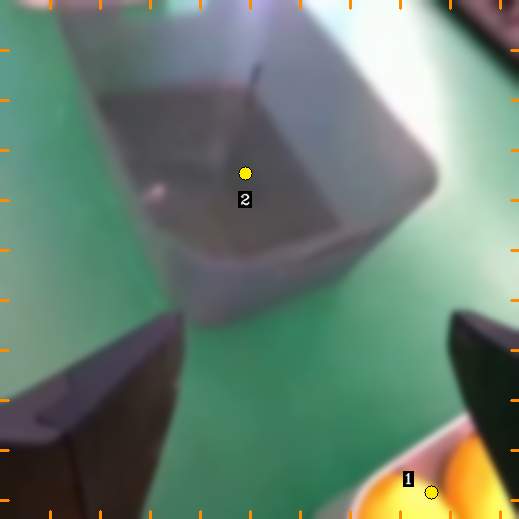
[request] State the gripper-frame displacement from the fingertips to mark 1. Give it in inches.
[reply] 1.8 inches right, 3.6 inches down, 1.6 inches forward
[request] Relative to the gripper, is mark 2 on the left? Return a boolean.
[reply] true
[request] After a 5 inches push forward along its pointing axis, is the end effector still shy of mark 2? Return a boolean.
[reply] true
